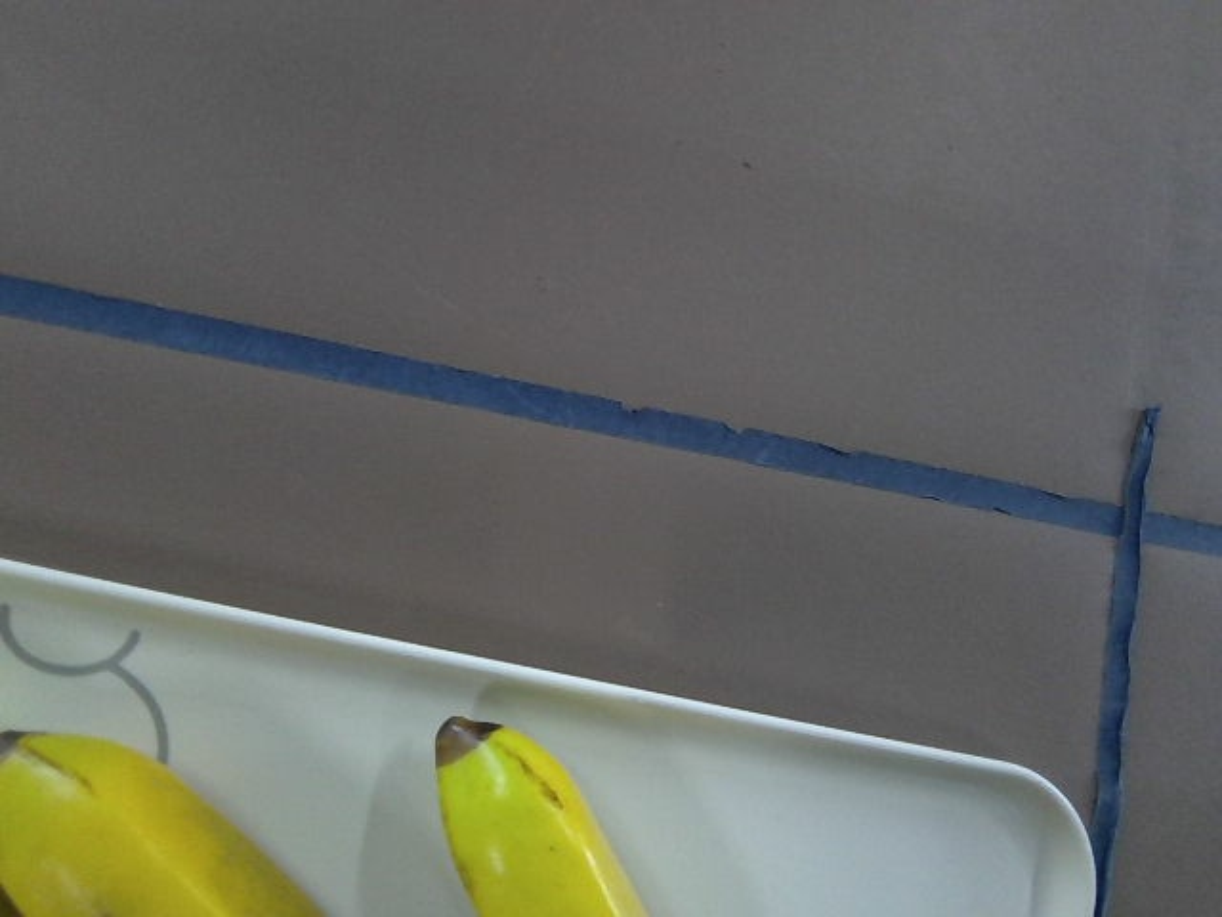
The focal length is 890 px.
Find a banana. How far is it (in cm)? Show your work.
Pixel: (531, 854)
Endpoints: (456, 865), (581, 799)
Span in pixels = sqrt((581 - 456)^2 + (865 - 799)^2) = 141 px
Real span ≈ 3.1 cm
Distance from the camera = focal length * real span / span in pixels = 890 * 3.1 / 141 = 19.6 cm
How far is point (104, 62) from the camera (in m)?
0.225
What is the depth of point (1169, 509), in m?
0.282
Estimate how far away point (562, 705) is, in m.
0.232
